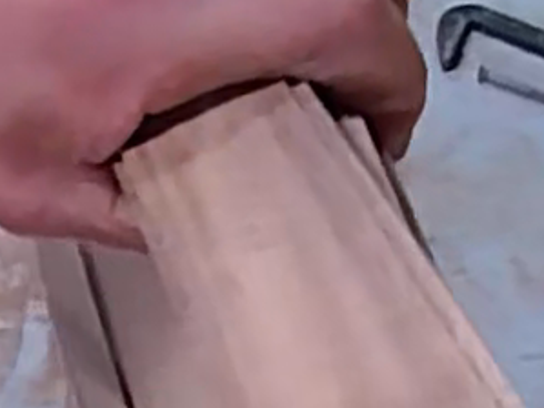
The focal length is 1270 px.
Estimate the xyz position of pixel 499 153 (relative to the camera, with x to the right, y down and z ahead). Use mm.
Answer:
(277, -61, 1573)

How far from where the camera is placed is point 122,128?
0.750 feet

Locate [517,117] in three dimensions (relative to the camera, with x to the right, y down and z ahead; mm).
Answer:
(302, -107, 1594)

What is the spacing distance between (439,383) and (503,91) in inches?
57.73

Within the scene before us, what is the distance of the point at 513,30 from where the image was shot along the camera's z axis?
1.663m

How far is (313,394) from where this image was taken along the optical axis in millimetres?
183

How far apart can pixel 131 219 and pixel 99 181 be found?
11 millimetres

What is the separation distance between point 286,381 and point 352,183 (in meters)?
0.035

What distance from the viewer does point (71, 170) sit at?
9.41 inches

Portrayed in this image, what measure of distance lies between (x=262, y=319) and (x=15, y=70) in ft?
0.218

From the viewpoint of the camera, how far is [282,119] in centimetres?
21.9

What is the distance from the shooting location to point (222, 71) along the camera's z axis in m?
0.222

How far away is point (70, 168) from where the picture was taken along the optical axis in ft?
0.782

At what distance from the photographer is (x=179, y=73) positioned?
221 millimetres

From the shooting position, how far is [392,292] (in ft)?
0.616

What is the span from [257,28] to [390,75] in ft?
0.090

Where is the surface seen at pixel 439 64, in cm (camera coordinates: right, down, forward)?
(20.9, -17.5, 161.0)

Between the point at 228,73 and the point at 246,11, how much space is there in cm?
1.1
